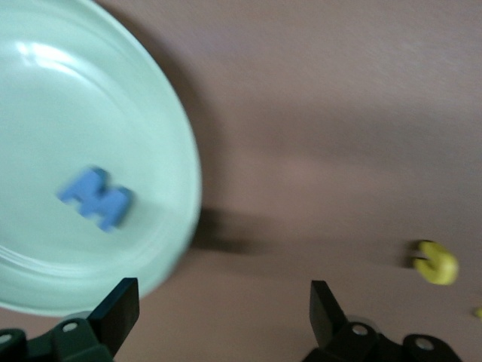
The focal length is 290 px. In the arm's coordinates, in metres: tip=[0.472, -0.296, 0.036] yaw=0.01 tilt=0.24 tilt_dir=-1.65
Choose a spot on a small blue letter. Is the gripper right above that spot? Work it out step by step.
Small blue letter: pixel (87, 190)
Spot straight below the gripper: (229, 251)
Gap right in the image ~ -0.084 m
Gap up in the image ~ 0.053 m
Image right, in the arm's axes = (cos(yaw), sin(yaw)) = (cos(0.01), sin(0.01)) = (1.000, 0.010)
Image up, in the arm's axes = (-sin(yaw), cos(yaw)) = (-0.010, 1.000)
Move = gap right * image right + gap up * image up = -0.084 * (1.000, 0.010) + 0.053 * (-0.010, 1.000) = (-0.085, 0.052) m
New position = tip + move = (0.472, -0.296) + (-0.085, 0.052) = (0.387, -0.244) m
Distance to move = sqrt((-0.085)**2 + 0.052**2) = 0.100 m
Lined up (within 0.02 m)? 0.100 >= 0.02, so no
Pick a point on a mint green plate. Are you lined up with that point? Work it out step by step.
Mint green plate: pixel (87, 101)
Spot straight below the gripper: (229, 251)
Gap right in the image ~ -0.079 m
Gap up in the image ~ 0.105 m
Image right, in the arm's axes = (cos(yaw), sin(yaw)) = (cos(0.01), sin(0.01)) = (1.000, 0.010)
Image up, in the arm's axes = (-sin(yaw), cos(yaw)) = (-0.010, 1.000)
Move = gap right * image right + gap up * image up = -0.079 * (1.000, 0.010) + 0.105 * (-0.010, 1.000) = (-0.080, 0.104) m
New position = tip + move = (0.472, -0.296) + (-0.080, 0.104) = (0.392, -0.192) m
Distance to move = sqrt((-0.080)**2 + 0.104**2) = 0.131 m
Lined up (within 0.02 m)? 0.131 >= 0.02, so no
